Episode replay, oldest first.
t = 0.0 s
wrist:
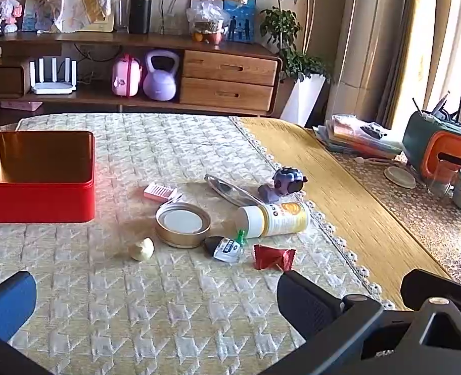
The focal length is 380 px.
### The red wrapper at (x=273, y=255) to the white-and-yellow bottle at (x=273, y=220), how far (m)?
The real-world distance between the red wrapper at (x=273, y=255) and the white-and-yellow bottle at (x=273, y=220) is approximately 0.056 meters.

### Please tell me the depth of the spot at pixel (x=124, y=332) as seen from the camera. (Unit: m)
Relative to the camera, the spot at pixel (x=124, y=332) sits at a depth of 0.356 meters.

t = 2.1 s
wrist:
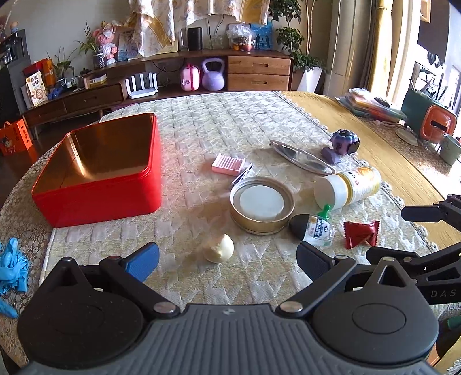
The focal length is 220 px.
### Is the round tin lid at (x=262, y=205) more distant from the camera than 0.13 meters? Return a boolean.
True

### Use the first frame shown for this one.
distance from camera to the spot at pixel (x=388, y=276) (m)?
The scene depth at the spot at pixel (x=388, y=276) is 0.512 meters.

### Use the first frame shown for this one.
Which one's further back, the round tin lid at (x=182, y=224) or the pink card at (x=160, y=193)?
Of the round tin lid at (x=182, y=224) and the pink card at (x=160, y=193), the one sitting further away is the pink card.

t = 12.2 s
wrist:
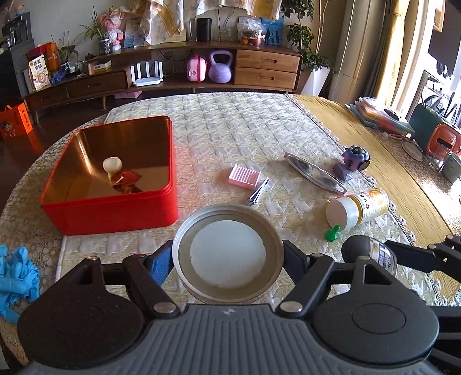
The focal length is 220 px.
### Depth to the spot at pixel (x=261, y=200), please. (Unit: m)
In camera coordinates, the spot at pixel (x=261, y=200) has a depth of 0.301 meters.

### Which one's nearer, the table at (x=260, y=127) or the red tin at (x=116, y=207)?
From the camera's viewpoint, the closer of the table at (x=260, y=127) and the red tin at (x=116, y=207) is the red tin.

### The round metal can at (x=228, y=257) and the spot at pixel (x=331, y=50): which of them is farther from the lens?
Comparing how far the round metal can at (x=228, y=257) and the spot at pixel (x=331, y=50) are from the camera, the farther is the spot at pixel (x=331, y=50).

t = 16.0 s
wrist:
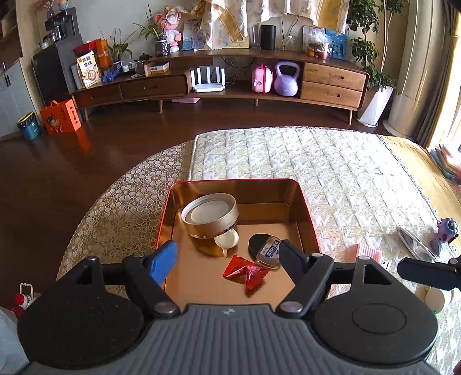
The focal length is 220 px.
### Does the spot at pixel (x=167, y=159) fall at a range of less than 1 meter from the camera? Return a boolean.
True

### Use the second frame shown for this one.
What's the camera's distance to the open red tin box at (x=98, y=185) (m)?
The open red tin box at (x=98, y=185) has a depth from the camera of 0.207 meters.

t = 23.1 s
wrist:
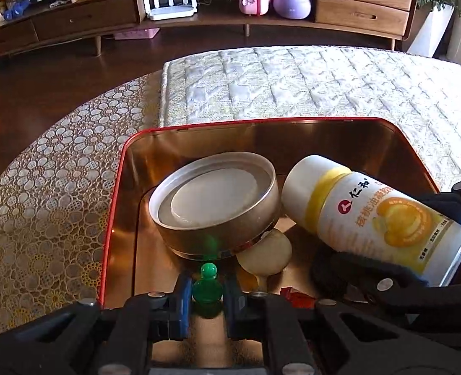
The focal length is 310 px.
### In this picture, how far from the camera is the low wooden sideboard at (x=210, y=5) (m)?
The range from the camera to the low wooden sideboard at (x=210, y=5) is 1.451 meters.

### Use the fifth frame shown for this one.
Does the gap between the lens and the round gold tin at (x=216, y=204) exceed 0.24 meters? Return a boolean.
False

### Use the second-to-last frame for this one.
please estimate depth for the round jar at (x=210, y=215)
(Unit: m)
The distance from the camera to the round jar at (x=210, y=215) is 0.268 meters.

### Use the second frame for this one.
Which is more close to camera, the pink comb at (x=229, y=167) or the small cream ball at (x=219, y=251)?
Looking at the pink comb at (x=229, y=167) and the small cream ball at (x=219, y=251), what sits nearer the lens is the small cream ball.

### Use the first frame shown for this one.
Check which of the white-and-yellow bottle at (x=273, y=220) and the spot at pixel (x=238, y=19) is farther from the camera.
Given the white-and-yellow bottle at (x=273, y=220) and the spot at pixel (x=238, y=19), the farther one from the lens is the spot at pixel (x=238, y=19).

